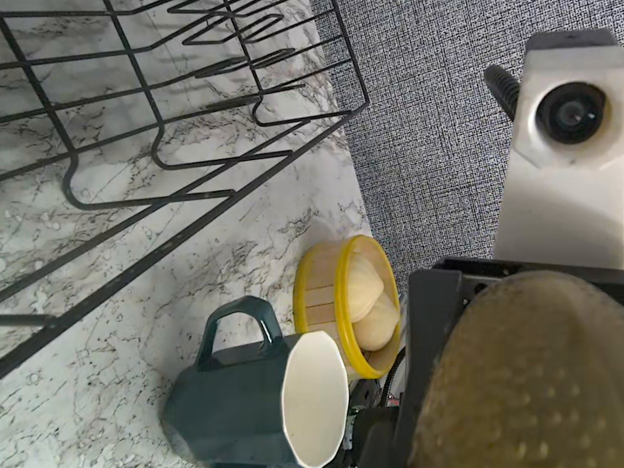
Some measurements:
nearer the camera, the spot at (180, 374) or the spot at (337, 153)	the spot at (180, 374)
nearer the camera, the spot at (136, 321) or the spot at (472, 195)	the spot at (136, 321)
nearer the camera, the spot at (186, 321) or the spot at (447, 274)	the spot at (447, 274)
the spot at (81, 82) z distance from camera	33.3 centimetres
